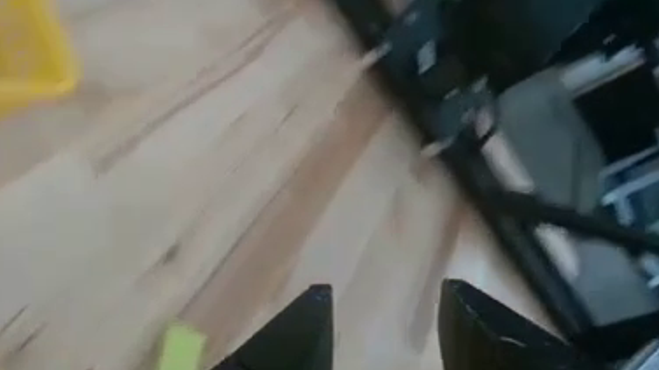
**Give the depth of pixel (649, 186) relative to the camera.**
248.5 cm

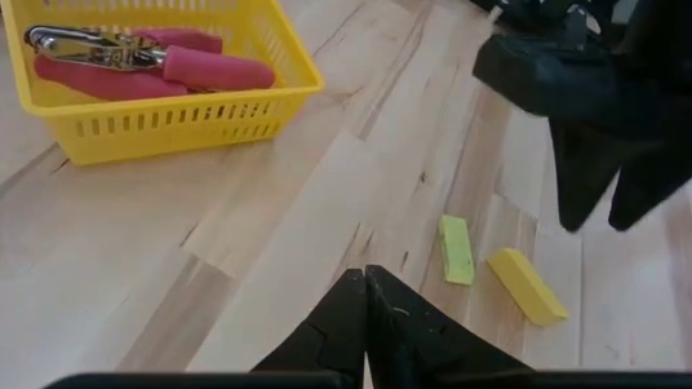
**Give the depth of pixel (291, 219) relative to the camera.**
26.3 cm

